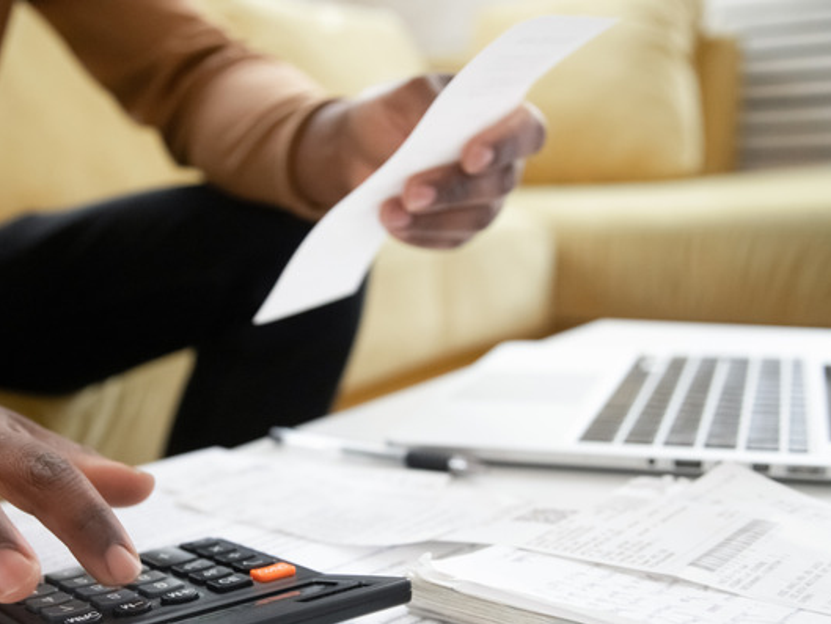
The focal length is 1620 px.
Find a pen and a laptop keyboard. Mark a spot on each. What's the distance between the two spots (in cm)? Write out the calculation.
Pen: pixel (377, 451), depth ≈ 93.7 cm
Laptop keyboard: pixel (707, 404), depth ≈ 96.8 cm
Difference in the image plane ≈ 20.2 cm
Depth difference = 96.8 - 93.7 = 3.1 cm
Straight-line distance = √(difference in the image plane² + depth difference²) = √(20.2² + 3.1²) = 20.4 cm
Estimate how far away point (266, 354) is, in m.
1.192
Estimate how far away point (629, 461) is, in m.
0.878
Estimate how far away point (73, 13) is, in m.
1.262
